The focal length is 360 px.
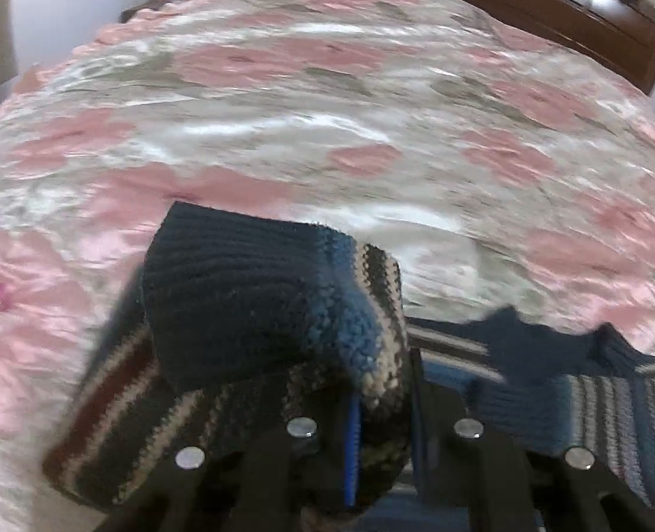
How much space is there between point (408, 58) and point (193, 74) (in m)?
0.441

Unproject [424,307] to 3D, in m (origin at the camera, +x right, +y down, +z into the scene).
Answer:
(0.078, 0.034, 0.286)

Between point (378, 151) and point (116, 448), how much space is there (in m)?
0.397

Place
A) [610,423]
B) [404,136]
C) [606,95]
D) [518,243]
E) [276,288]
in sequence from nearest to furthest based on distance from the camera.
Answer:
[276,288]
[610,423]
[518,243]
[404,136]
[606,95]

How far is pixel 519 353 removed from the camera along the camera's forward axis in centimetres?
26.5

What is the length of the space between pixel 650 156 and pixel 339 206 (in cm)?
88.6

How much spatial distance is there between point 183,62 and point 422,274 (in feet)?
1.701

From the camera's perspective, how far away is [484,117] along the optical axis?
551 millimetres

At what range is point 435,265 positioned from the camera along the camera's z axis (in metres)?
0.308

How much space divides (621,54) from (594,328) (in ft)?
4.934

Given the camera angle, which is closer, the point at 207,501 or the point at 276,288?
the point at 207,501

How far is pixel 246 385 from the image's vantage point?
11.7cm

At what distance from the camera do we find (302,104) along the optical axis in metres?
0.459

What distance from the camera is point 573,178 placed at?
0.483m

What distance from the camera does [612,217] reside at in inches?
16.85

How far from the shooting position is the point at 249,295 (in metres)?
0.121

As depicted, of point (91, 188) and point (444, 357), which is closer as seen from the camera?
point (444, 357)

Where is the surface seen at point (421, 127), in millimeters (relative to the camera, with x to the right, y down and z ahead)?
(130, -201, 484)

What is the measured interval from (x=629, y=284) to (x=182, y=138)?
56.3cm

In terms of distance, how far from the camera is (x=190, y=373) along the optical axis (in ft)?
0.379

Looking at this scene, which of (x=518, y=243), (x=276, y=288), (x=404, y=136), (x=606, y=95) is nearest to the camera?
(x=276, y=288)

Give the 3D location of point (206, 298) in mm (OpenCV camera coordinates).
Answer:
(-42, 11, 121)

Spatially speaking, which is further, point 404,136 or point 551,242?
point 404,136
